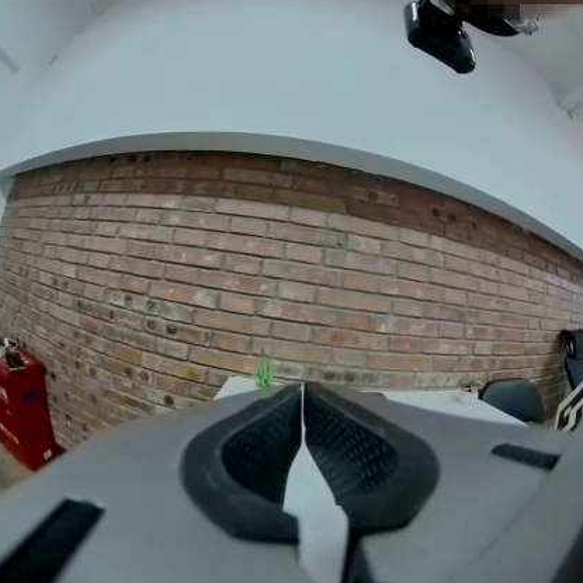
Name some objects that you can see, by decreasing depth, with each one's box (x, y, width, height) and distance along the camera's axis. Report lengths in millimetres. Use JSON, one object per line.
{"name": "white side table", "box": [215, 375, 310, 51], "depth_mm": 511}
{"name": "green potted plant", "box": [253, 358, 22, 31], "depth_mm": 446}

